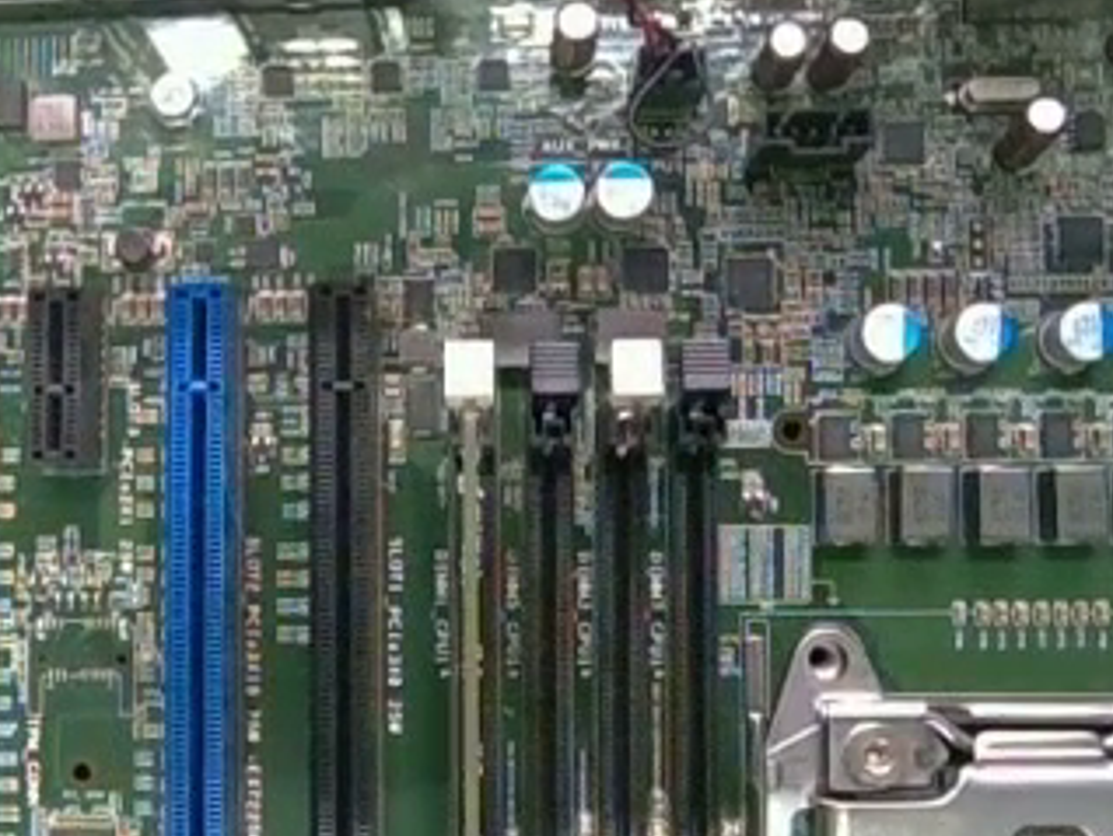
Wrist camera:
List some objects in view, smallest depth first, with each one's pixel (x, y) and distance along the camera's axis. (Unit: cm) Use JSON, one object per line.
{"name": "cylindrical capacitor", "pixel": [1044, 120], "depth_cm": 18.4}
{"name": "cylindrical capacitor", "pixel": [841, 50], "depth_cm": 18.6}
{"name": "cylindrical capacitor", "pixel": [974, 341], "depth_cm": 18.8}
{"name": "cylindrical capacitor", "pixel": [883, 337], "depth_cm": 18.8}

